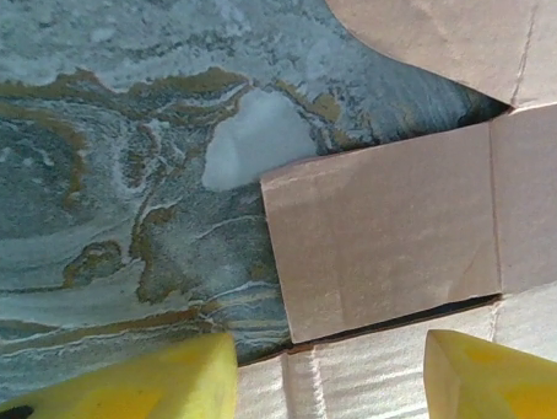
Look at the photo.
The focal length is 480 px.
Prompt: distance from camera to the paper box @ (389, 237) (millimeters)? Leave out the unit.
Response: 97

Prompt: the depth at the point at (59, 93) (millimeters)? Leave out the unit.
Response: 70

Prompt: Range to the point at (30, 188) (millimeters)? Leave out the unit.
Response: 74

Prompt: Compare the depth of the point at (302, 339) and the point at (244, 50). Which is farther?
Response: point at (302, 339)

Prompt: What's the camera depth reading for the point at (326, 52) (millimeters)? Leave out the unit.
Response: 77

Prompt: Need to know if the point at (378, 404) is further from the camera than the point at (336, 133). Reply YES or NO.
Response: YES

